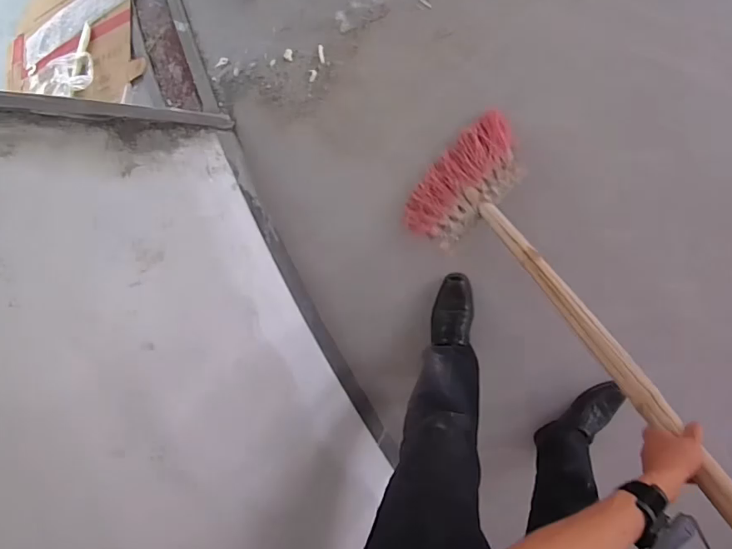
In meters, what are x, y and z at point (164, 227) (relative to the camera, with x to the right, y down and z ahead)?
(-0.378, -0.081, 0.899)

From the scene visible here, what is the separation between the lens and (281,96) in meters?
1.211

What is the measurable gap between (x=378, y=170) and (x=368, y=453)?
0.644m

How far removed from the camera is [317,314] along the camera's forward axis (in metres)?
1.266

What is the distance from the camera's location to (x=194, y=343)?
84.2 cm

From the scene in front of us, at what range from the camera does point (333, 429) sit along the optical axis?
106.7cm

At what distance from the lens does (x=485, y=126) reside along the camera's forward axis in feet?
3.468

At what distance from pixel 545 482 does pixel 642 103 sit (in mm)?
854

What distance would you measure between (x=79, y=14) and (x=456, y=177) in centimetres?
131.3

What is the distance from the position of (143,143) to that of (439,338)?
0.755m

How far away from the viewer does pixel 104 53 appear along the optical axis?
129.3 centimetres

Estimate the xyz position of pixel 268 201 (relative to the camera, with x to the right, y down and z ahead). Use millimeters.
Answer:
(-249, -178, 1268)

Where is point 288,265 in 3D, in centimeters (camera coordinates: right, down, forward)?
(-19.2, -2.1, 125.4)

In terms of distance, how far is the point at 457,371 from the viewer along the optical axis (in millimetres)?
1009

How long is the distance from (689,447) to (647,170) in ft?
2.403

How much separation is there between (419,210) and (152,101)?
2.628 ft

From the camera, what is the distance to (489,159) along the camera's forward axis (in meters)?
1.032

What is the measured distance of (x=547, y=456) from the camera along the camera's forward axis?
3.454 ft
